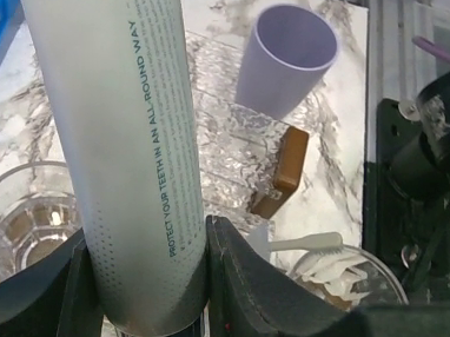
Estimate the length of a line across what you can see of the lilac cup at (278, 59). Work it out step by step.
Actual size ~ 6.9 cm
Edge pixels: (247, 46), (321, 77)
Size in the image = sqrt((321 - 247)**2 + (77 - 46)**2) = 80 px
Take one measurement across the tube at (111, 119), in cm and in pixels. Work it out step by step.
Actual size ~ 2.9 cm
Edge pixels: (58, 130), (191, 103)
Size in the image = sqrt((191 - 58)**2 + (130 - 103)**2) = 136 px
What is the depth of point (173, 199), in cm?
10.5
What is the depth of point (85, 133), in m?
0.094
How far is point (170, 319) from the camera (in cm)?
12.1
